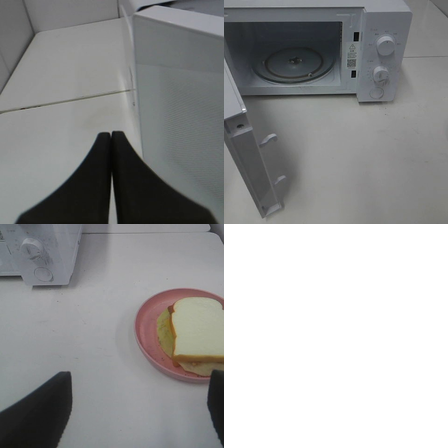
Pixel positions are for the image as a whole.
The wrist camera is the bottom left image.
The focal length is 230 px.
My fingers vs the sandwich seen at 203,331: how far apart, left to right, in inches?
4 inches right
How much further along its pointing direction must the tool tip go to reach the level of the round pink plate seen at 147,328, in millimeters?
~306 millimeters
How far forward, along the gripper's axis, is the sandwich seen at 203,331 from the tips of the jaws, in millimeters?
~249 millimeters
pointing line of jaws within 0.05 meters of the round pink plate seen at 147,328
No
